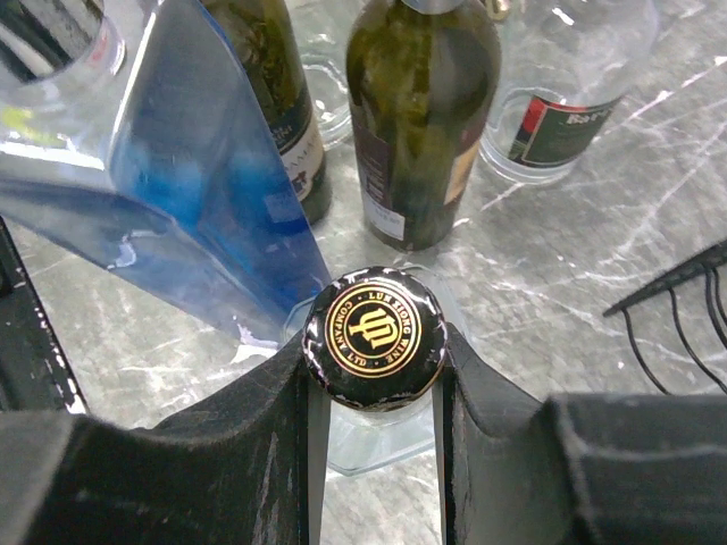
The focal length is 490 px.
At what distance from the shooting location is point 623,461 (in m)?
0.03

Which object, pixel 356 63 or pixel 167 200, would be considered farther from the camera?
pixel 356 63

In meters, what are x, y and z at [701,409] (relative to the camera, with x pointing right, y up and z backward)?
(0.023, -0.009, -0.032)

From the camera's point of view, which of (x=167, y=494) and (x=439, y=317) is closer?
(x=167, y=494)

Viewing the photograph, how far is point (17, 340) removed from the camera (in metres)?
0.39

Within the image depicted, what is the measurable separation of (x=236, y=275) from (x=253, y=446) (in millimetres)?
118

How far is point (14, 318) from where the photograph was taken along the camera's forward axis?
39.4cm

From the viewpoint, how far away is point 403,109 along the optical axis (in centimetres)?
22.1

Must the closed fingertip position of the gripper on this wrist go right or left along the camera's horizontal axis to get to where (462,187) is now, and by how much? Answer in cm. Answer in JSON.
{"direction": "right", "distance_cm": 5.5}

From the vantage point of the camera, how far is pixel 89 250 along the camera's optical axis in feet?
0.53

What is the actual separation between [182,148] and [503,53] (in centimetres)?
24.8

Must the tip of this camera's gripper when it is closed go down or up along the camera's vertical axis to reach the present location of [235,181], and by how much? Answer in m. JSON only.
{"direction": "up", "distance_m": 0.048}

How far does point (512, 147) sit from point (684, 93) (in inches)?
7.98

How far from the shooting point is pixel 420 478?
34.4cm

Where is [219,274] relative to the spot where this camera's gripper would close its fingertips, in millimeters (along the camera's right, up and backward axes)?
(-58, 17, -30)

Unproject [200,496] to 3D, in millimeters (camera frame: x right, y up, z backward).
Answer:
(-18, -25, -56)

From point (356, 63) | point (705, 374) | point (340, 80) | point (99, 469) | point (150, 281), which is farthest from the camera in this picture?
point (340, 80)

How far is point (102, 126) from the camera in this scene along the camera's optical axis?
4.48 inches

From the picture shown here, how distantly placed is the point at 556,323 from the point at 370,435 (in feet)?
0.54

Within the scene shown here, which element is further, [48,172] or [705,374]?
[705,374]

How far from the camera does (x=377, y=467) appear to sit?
34.8 centimetres

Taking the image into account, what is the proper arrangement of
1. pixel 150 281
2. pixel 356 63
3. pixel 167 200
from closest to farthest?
1. pixel 167 200
2. pixel 150 281
3. pixel 356 63

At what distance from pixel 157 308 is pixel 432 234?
217 millimetres

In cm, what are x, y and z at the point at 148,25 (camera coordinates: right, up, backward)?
(-5.1, 5.9, -12.1)

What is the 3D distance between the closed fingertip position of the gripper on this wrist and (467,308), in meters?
0.24

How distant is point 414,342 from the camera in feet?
0.32

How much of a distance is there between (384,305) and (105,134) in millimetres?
73
